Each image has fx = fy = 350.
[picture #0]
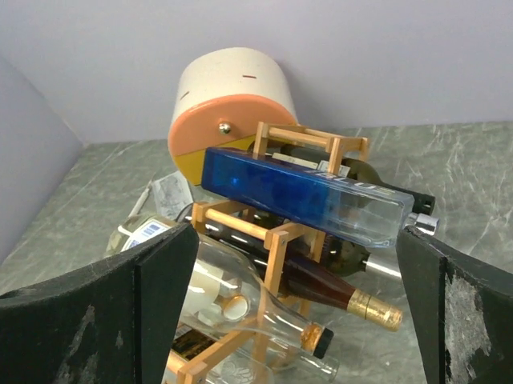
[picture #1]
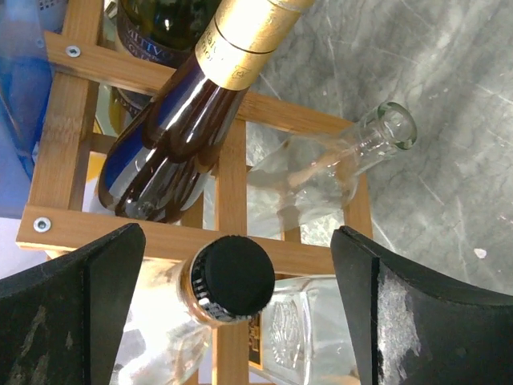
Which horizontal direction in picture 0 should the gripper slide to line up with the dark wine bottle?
Right.
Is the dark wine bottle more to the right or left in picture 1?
Left.
